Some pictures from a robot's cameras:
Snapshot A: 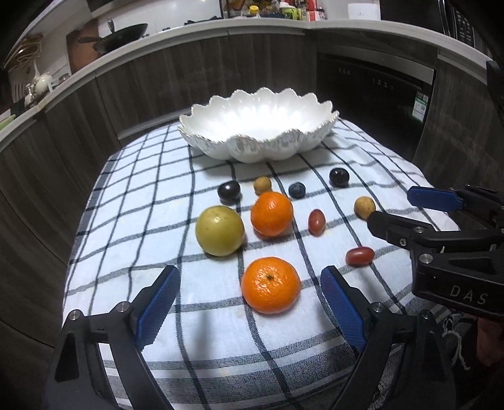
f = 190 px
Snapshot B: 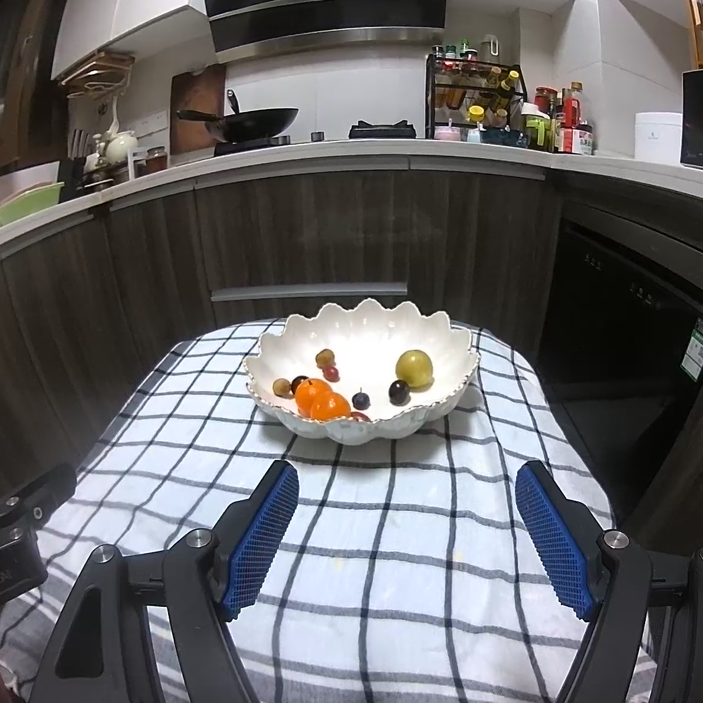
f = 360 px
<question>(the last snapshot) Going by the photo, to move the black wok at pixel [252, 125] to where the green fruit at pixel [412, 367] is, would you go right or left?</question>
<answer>Right</answer>
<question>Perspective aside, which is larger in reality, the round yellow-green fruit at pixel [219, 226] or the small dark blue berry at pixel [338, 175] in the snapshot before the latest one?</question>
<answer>The round yellow-green fruit</answer>
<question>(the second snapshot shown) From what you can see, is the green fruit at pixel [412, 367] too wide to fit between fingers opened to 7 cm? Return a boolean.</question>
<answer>False</answer>
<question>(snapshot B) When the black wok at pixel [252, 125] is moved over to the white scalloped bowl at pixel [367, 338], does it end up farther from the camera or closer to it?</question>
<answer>Closer</answer>
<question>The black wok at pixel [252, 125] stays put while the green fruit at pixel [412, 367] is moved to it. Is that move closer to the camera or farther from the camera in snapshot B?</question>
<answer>Farther</answer>
